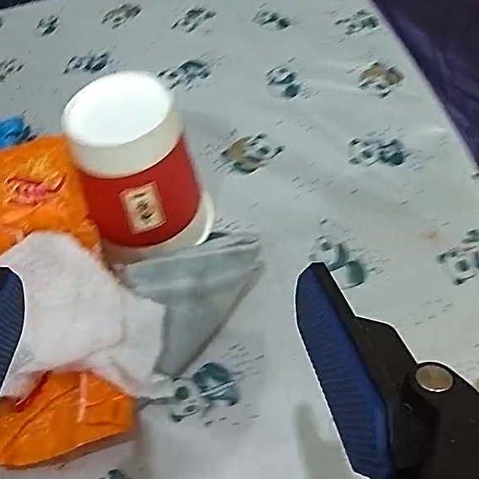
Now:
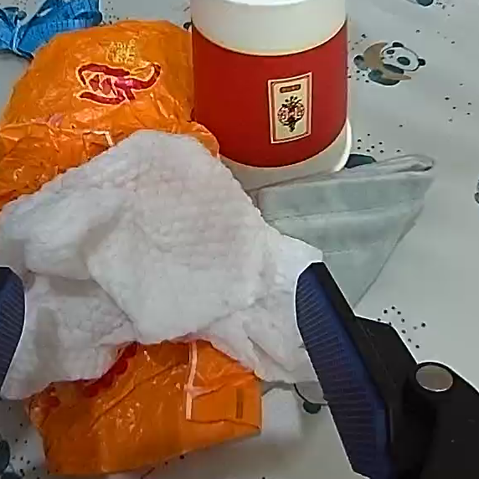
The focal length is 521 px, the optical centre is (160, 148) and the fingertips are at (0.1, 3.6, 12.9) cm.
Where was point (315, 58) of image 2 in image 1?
[157, 172]
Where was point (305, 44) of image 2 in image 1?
[146, 164]
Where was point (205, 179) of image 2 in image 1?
[77, 262]
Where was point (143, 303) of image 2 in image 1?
[41, 346]
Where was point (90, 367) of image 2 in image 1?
[16, 389]
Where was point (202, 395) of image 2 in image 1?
[90, 406]
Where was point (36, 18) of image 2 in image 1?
out of view
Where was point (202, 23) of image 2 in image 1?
[74, 157]
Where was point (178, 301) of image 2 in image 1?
[64, 343]
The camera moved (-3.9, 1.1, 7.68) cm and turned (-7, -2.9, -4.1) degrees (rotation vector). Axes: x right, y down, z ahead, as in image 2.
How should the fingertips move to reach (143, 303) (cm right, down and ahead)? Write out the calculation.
Same point in image 1: (41, 346)
Lens distortion: too large to triangulate
Estimated depth ≈ 12.4 cm
Right of the camera = (x - centre x) · depth / focal length = (143 - 160) · 12.4 / 521 = -0.4 cm
Down from the camera = (y - centre y) · depth / focal length = (303 - 148) · 12.4 / 521 = 3.7 cm
Offset = (right, down, depth) - fingertips = (-0.4, 3.7, 12.4) - (0.1, 3.6, 12.9) = (-0.5, 0.1, -0.5) cm
Is that point where the fingertips would close? yes
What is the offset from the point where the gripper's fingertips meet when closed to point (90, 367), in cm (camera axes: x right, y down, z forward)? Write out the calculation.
Same point in image 1: (16, 389)
Lens distortion: too large to triangulate
Estimated depth ≈ 13.9 cm
Right of the camera ≈ -2.0 cm
Down from the camera ≈ 6.3 cm
Offset = (right, down, depth) - fingertips = (-2.0, 6.3, 13.9) - (0.1, 3.6, 12.9) = (-2.1, 2.7, 1.0) cm
Is that point where the fingertips would close? no
